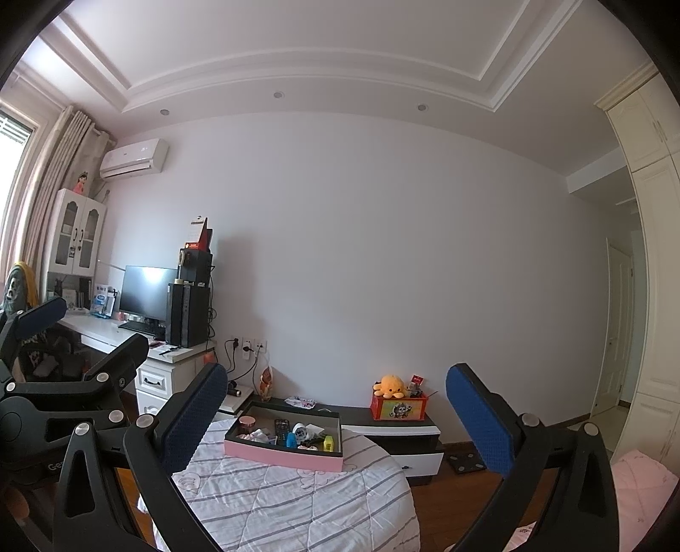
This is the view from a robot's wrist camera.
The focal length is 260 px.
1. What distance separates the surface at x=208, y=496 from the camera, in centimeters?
33.3 cm.
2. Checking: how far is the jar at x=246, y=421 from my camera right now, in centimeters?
About 59.6 cm.
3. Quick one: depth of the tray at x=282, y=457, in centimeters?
It's 50.0 cm away.
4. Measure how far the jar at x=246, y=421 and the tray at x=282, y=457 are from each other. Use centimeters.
Straight line: 15.2 cm.
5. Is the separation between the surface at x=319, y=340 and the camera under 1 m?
No.
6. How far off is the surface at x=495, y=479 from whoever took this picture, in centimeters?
About 116.4 cm from the camera.
